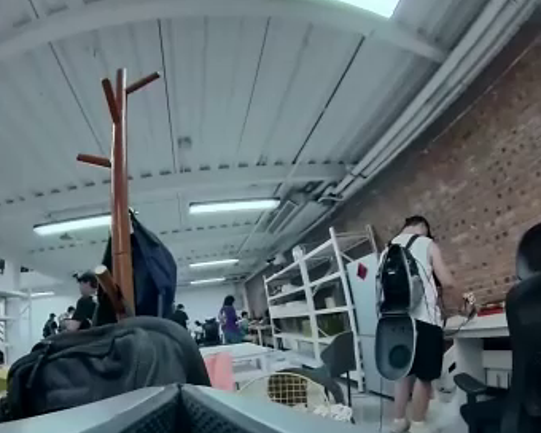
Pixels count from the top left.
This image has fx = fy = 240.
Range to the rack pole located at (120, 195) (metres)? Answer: 0.4 m
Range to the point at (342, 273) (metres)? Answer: 3.1 m
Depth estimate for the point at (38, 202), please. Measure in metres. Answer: 2.2 m
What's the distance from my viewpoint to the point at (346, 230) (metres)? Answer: 3.8 m
